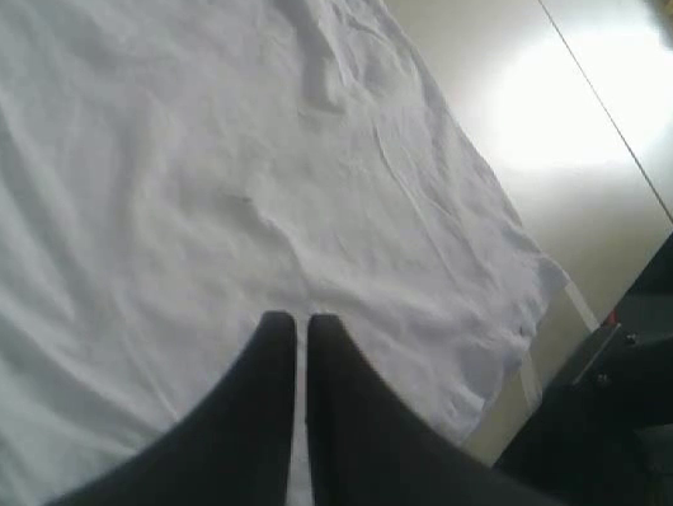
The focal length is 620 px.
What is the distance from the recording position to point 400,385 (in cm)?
38.9

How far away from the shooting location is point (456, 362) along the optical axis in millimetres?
425

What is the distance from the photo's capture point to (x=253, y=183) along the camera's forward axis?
0.377 meters

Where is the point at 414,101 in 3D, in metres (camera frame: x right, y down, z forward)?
(0.065, -0.127, 0.518)

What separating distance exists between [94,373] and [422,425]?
234mm

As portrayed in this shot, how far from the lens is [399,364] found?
395 mm

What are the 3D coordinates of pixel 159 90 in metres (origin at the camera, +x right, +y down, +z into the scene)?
(-0.103, -0.094, 0.358)

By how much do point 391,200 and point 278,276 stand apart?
0.128 m

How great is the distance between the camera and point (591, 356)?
50.2 cm

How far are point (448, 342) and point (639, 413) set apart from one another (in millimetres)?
160

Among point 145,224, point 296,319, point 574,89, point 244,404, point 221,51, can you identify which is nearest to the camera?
point 244,404

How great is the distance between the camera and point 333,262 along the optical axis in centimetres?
39.3

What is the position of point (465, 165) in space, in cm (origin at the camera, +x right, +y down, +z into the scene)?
(10.8, -7.3, 52.7)

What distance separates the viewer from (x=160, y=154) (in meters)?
0.343

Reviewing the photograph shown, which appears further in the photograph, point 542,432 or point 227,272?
point 542,432

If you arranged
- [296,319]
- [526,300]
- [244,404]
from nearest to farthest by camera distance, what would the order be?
1. [244,404]
2. [296,319]
3. [526,300]

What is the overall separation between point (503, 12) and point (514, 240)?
1.033ft

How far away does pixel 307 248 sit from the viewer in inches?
15.14

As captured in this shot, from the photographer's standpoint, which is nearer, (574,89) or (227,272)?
(227,272)

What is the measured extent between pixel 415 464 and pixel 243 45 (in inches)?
15.49

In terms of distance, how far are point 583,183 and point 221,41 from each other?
1.394ft

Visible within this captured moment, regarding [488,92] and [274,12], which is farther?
[488,92]

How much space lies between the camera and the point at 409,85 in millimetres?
520
